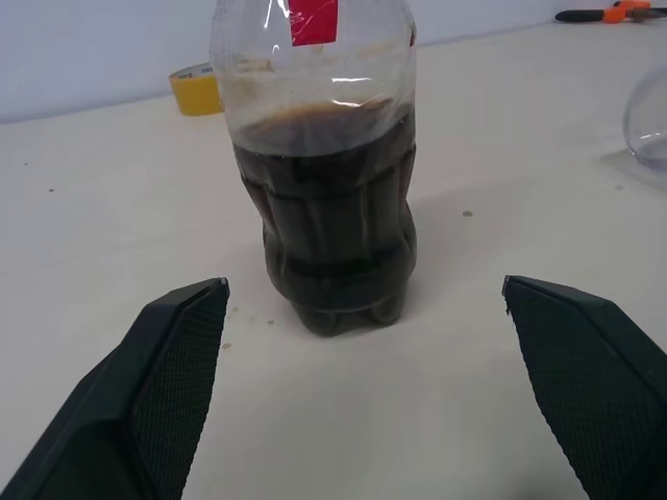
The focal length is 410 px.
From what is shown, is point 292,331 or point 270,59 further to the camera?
point 292,331

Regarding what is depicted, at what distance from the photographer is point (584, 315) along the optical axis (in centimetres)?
7.2

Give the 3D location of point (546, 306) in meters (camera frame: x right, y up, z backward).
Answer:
(0.044, -0.011, -0.084)

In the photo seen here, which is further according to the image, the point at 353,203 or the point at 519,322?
the point at 353,203

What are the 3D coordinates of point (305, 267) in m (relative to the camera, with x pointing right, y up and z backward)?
(-0.010, -0.005, -0.149)

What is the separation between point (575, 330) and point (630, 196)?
0.19 meters

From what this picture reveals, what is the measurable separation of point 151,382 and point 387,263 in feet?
0.34

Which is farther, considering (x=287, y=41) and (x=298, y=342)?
(x=298, y=342)

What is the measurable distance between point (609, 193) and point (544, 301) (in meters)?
0.18

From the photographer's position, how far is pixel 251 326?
0.17 meters

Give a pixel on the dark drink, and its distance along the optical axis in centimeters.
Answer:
[327, 219], 13.7 centimeters

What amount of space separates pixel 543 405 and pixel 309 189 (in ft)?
0.28

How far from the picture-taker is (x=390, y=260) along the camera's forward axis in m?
0.15

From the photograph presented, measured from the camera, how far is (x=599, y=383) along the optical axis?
68 mm

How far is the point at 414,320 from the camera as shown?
165 millimetres

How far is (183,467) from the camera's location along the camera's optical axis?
7.3cm

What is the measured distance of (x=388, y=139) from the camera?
0.13 m

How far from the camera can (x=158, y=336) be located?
6.8 centimetres
